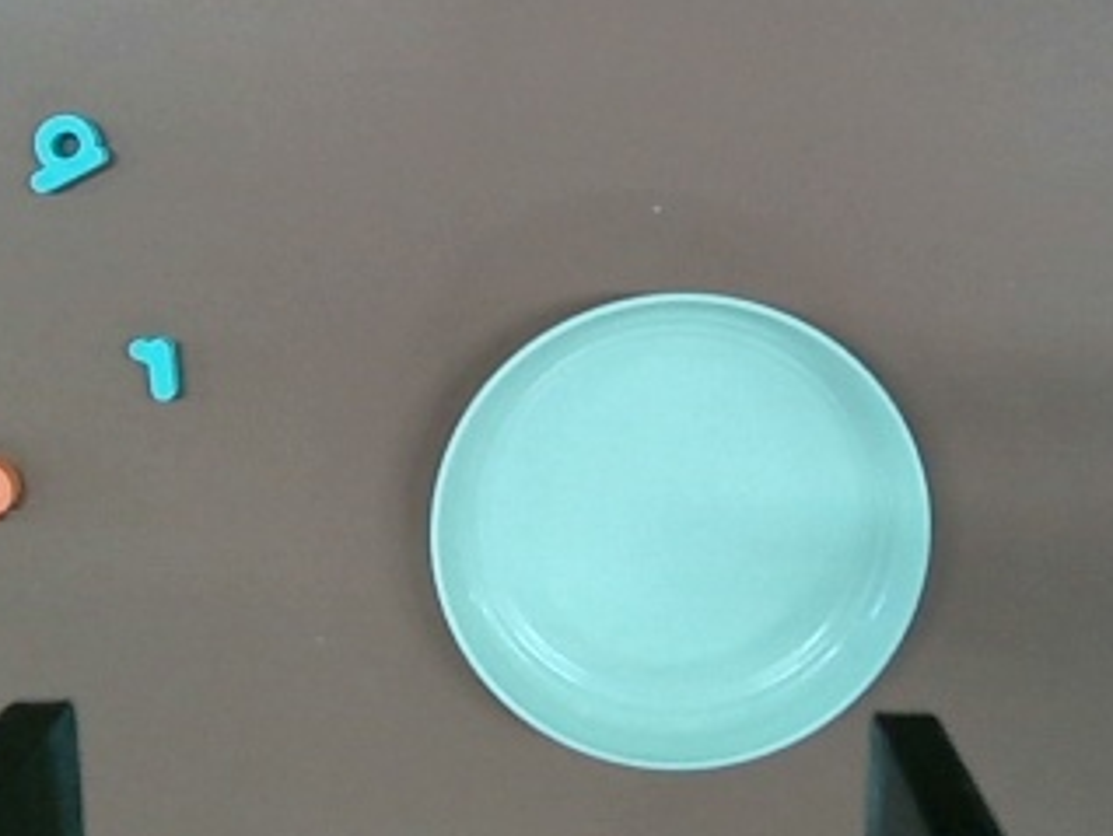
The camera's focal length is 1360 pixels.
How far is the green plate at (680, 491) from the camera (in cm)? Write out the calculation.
True size ≈ 19.8 cm
Edges: (432, 531), (929, 531)
Size in the image = 929 - 432 = 497 px
Depth = focal length · true size / size in the image = 1360 · 19.8 / 497 = 54.2 cm
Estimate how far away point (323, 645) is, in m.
0.57
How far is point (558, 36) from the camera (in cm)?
53.4
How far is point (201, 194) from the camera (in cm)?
54.2
